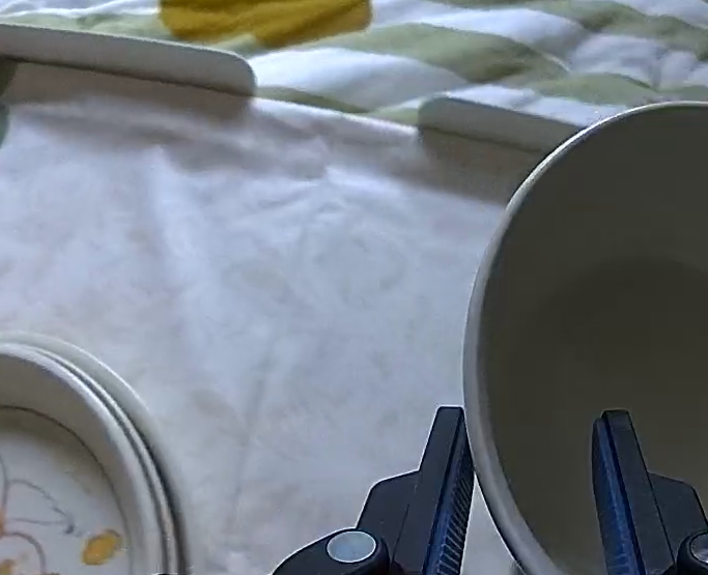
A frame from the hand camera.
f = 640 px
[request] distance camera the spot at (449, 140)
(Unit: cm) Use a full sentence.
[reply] The spot at (449, 140) appears at a camera distance of 36.6 cm.
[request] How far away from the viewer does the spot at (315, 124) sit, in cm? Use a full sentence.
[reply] From the viewpoint of this photo, the spot at (315, 124) is 37.1 cm away.
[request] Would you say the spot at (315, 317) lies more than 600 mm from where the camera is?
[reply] no
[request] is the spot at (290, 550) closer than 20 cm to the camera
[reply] no
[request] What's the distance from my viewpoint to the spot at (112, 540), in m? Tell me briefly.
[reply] The depth of the spot at (112, 540) is 0.244 m.
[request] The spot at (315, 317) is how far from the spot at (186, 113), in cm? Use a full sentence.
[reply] A straight line from the spot at (186, 113) to the spot at (315, 317) would be 15.7 cm long.
